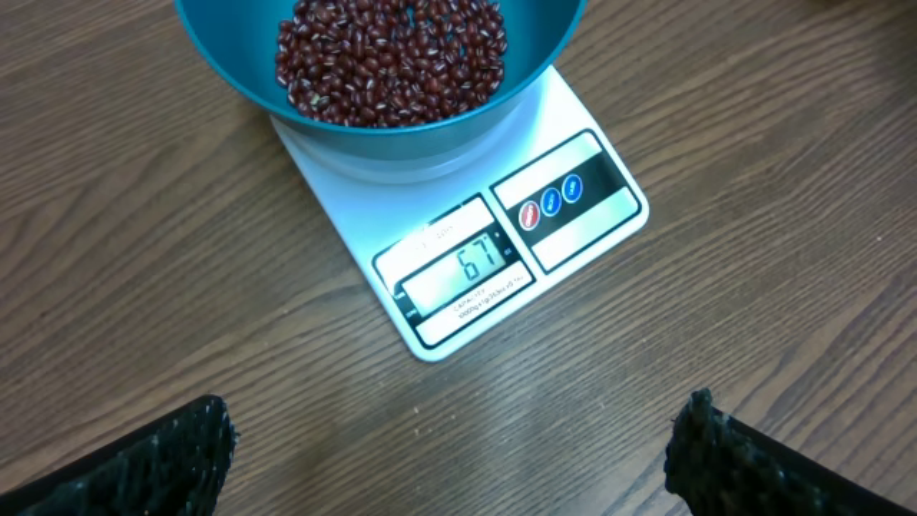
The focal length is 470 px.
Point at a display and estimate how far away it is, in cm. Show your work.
Position in the image: (473, 263)
Endpoints: (412, 300), (494, 248)
Size in the image = √((494 - 412)² + (300 - 248)²) = 97 px
Physical size ≈ 5.0 cm
Depth = focal length · physical size / size in the image = 470 · 5.0 / 97 = 24.2 cm
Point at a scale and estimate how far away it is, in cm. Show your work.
Position in the image: (469, 224)
Endpoints: (347, 246), (579, 101)
Size in the image = √((579 - 347)² + (246 - 101)²) = 274 px
Physical size ≈ 15.0 cm
Depth = focal length · physical size / size in the image = 470 · 15.0 / 274 = 25.7 cm
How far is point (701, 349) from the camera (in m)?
0.253
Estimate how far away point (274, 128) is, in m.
0.272
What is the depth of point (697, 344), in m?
0.253
